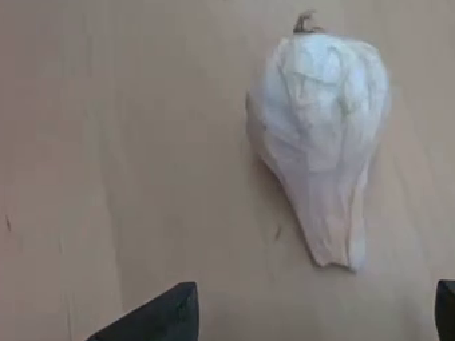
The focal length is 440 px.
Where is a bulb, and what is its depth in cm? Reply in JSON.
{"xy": [320, 119], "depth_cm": 10.8}
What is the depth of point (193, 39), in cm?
15.5
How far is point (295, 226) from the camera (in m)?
0.137
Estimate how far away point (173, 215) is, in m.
0.141
